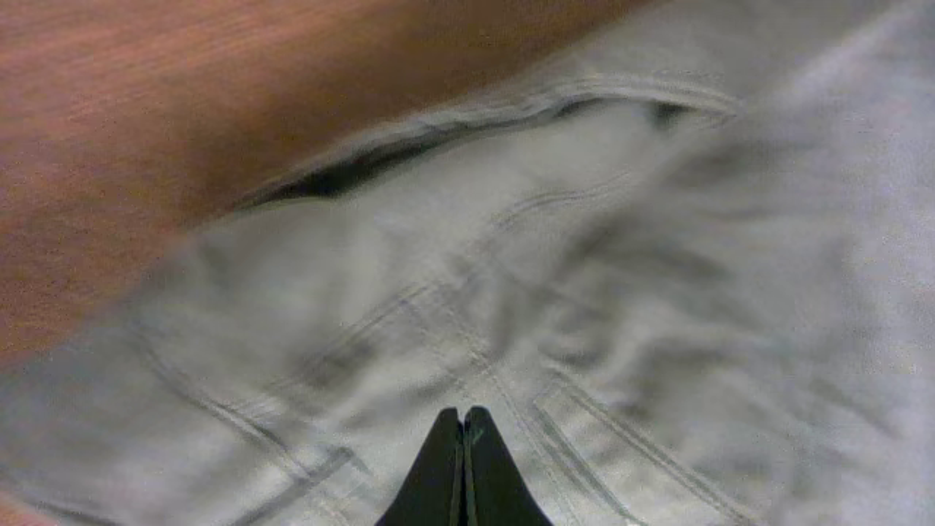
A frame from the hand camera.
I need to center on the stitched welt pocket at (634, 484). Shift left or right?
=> right
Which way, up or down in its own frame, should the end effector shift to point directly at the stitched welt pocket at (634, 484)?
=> down
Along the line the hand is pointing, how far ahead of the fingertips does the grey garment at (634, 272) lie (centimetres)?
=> 9.1 centimetres
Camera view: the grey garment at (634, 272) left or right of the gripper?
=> right
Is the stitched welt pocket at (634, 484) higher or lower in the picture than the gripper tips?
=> lower
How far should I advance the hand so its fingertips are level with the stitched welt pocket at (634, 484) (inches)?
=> 2.0 inches
